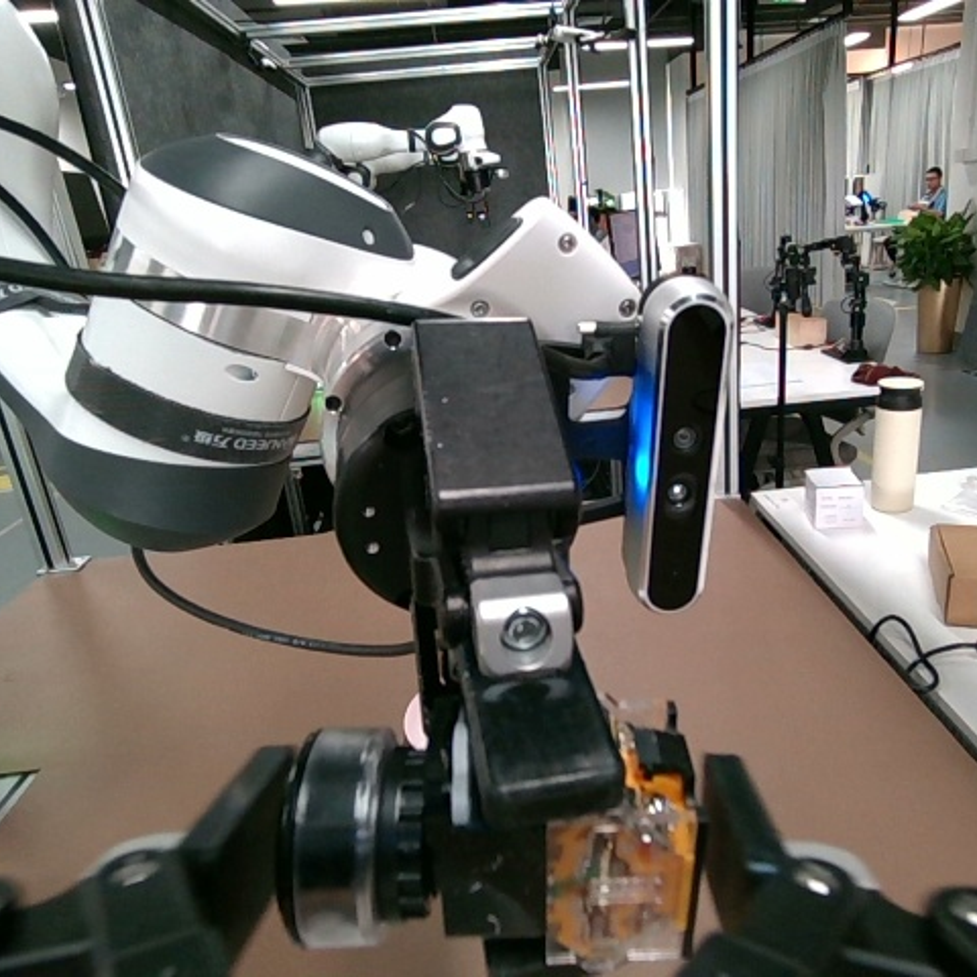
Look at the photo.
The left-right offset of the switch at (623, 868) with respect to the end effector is 2.4 centimetres to the right.
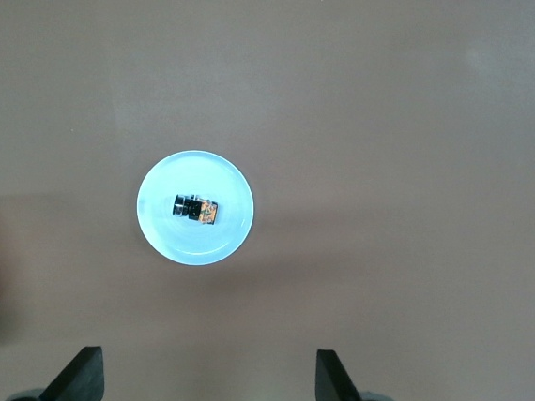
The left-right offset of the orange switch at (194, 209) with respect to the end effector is 5.1 centimetres to the left.
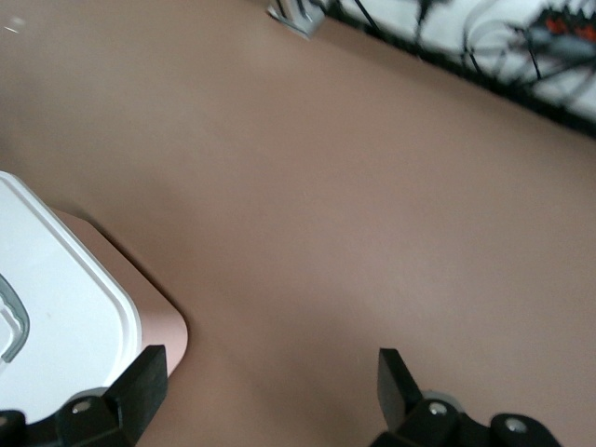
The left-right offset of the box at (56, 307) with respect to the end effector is 22.4 centimetres to the left.
